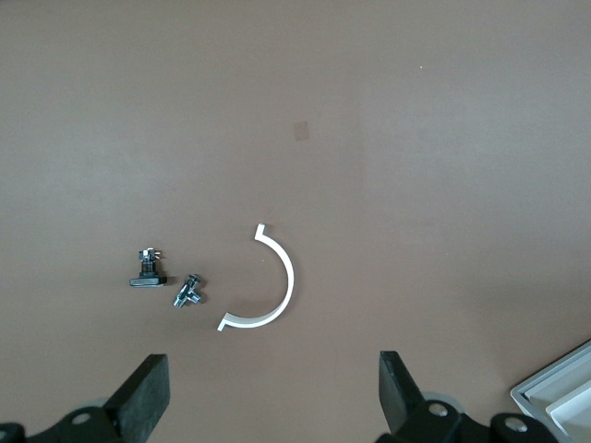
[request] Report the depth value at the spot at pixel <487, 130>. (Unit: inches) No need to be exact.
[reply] From where the picture was taken, the spot at pixel <487, 130> is about 22 inches away.
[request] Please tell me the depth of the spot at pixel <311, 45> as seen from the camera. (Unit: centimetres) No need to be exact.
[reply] From the viewpoint of this photo, the spot at pixel <311, 45> is 56 centimetres away.
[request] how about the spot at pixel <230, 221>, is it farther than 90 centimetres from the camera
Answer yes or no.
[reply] no
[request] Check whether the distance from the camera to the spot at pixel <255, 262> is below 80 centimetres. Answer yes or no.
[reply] yes
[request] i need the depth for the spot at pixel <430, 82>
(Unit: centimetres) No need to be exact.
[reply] The spot at pixel <430, 82> appears at a camera distance of 56 centimetres.
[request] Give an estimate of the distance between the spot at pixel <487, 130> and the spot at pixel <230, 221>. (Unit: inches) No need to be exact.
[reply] The distance separating the spot at pixel <487, 130> and the spot at pixel <230, 221> is roughly 17 inches.
